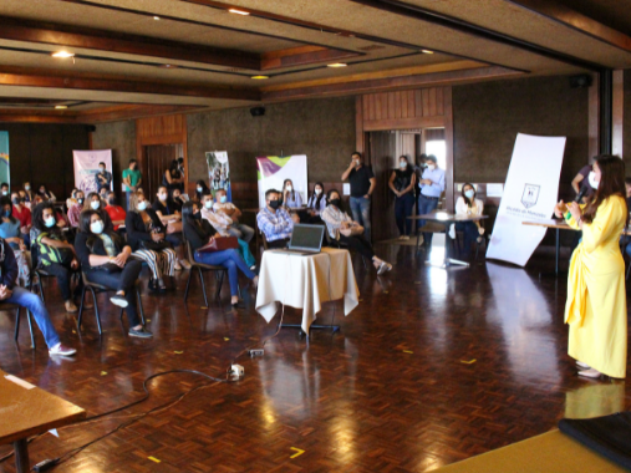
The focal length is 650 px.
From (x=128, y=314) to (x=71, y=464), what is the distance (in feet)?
8.91

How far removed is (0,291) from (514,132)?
822cm

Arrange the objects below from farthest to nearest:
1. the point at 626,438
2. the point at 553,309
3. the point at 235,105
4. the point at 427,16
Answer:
the point at 235,105 > the point at 553,309 > the point at 427,16 > the point at 626,438

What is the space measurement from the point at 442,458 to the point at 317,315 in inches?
131

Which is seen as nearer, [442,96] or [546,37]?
[546,37]

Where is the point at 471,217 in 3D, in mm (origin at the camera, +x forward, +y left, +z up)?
(9503, -2252, 280)

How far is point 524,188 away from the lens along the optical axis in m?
9.90

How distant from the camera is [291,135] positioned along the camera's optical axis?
1329 centimetres

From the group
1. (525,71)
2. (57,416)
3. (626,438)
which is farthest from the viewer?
(525,71)

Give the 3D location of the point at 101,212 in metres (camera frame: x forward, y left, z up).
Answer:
(6.42, 2.16, 0.25)

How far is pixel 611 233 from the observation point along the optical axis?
4548 millimetres

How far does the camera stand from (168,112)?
47.7ft

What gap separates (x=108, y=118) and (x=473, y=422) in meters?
14.1

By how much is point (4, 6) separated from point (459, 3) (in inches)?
161

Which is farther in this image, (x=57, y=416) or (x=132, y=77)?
(x=132, y=77)

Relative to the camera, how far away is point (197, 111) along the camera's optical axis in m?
14.5

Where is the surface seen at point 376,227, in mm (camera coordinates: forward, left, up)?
(12624, -1179, 181)

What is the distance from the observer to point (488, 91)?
10785mm

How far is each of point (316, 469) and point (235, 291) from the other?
4058 millimetres

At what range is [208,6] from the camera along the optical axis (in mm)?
5220

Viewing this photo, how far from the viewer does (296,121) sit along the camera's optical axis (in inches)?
518

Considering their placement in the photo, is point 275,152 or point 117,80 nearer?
point 117,80

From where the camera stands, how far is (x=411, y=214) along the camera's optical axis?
13029 mm
